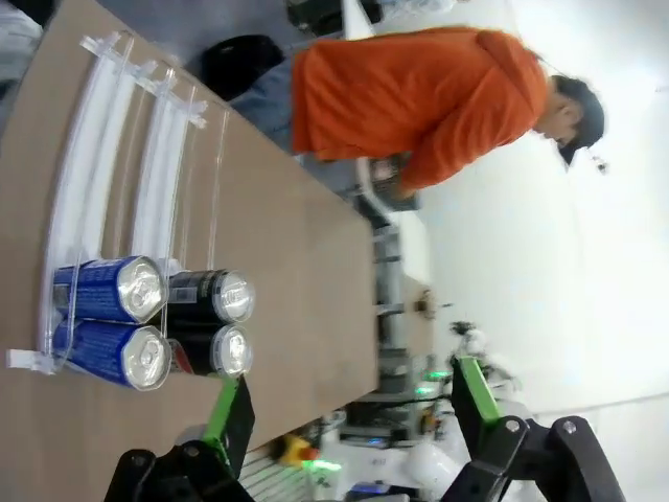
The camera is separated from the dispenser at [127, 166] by 0.40 metres.
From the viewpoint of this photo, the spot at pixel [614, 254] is 3.72 metres away.
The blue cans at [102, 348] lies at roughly 0.25 metres from the camera.
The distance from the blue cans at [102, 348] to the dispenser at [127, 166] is 0.26 metres.
